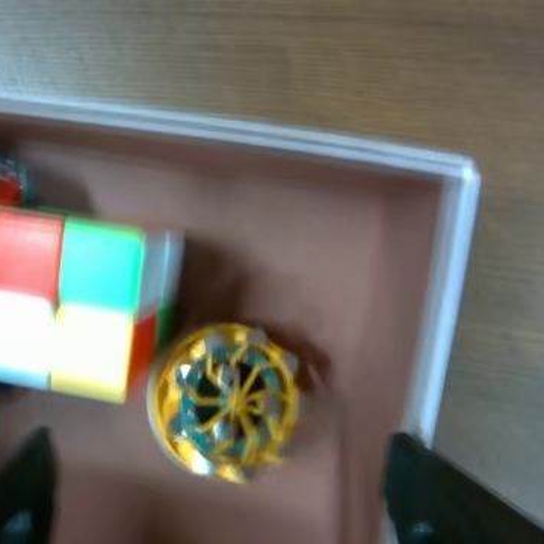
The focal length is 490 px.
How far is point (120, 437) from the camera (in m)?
0.199
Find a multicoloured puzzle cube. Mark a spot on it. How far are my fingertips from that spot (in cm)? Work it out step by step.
Where the fingertips would meet: at (228, 450), depth ≈ 9.5 cm
Multicoloured puzzle cube: at (80, 274), depth ≈ 14.0 cm
Forward = object depth - fingertip depth = 14.0 - 9.5 = 4.5 cm
Right of the fingertips ≈ -4.2 cm
Down from the fingertips ≈ -3.4 cm
Straight-line distance = √(forward² + right² + down²) = √(4.5² + (-4.2)² + (-3.4)²) = 7.0 cm
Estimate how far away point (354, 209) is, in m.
0.177
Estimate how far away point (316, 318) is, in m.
0.183
